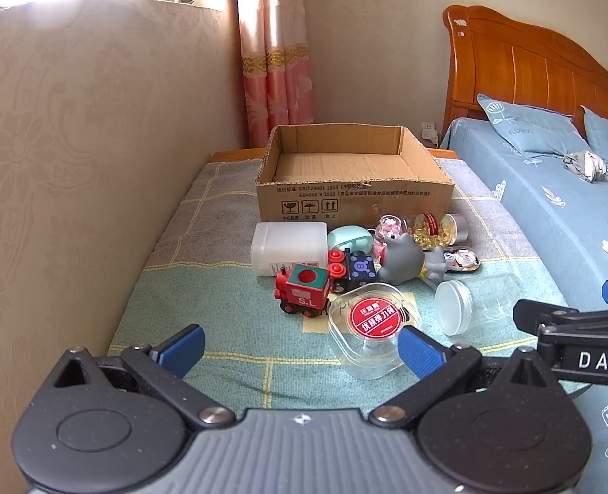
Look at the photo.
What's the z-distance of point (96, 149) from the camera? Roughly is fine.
Approx. 262 mm
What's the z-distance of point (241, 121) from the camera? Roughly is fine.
Approx. 889 mm
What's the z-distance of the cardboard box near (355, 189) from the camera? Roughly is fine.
Approx. 351 mm
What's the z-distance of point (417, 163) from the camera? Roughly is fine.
Approx. 474 mm
